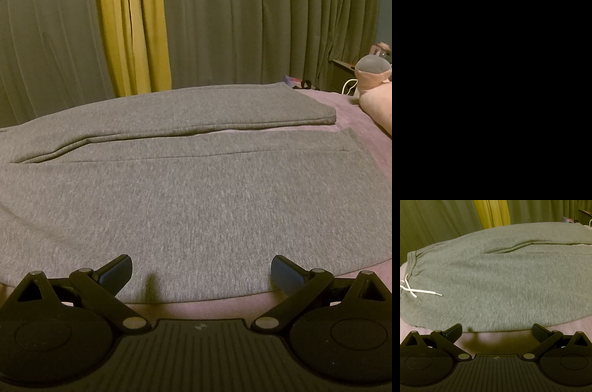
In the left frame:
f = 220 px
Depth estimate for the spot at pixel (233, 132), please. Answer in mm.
342 millimetres
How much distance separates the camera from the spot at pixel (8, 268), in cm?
17.9 centimetres
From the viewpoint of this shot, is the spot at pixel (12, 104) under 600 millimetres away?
no
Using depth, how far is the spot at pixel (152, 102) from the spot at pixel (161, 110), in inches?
1.9 inches
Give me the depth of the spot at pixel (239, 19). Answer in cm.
86.2 centimetres
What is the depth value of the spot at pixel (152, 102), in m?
0.419 metres
